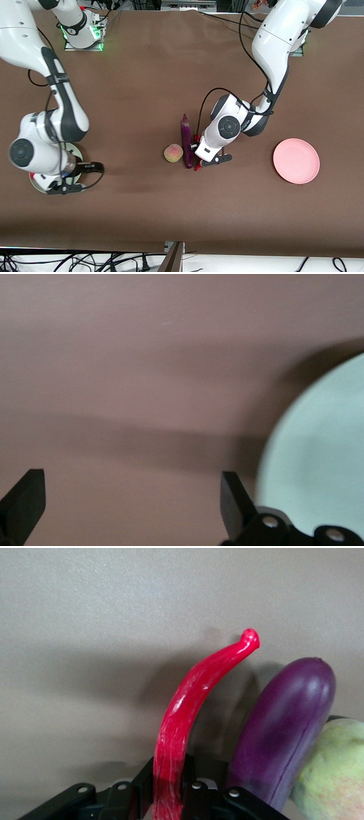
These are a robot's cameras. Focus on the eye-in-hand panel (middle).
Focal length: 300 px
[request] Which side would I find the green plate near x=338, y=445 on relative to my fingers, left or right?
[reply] Right
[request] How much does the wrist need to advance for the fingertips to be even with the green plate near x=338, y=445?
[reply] ~5.7 centimetres
